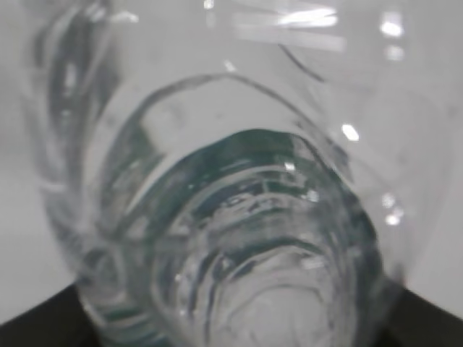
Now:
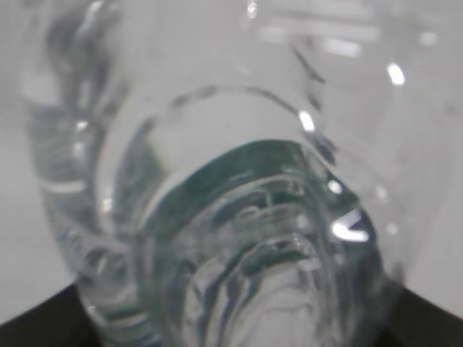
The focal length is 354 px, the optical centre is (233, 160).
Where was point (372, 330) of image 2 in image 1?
on the gripper
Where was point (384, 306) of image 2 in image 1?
on the gripper
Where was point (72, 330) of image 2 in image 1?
on the gripper
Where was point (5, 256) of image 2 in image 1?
hidden
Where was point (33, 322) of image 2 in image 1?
on the gripper
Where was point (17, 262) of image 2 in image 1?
hidden
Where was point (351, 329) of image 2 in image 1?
on the gripper
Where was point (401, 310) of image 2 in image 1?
on the gripper
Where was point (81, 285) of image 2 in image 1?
on the gripper
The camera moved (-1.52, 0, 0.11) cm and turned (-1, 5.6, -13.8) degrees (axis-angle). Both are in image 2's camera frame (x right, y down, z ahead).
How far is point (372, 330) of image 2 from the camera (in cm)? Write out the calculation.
Same point in image 1: it moves with the camera, so can't triangulate
Depth by eye ≈ 6.5 cm
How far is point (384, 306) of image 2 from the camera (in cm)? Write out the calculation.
Same point in image 1: it moves with the camera, so can't triangulate
Depth by eye ≈ 7.1 cm
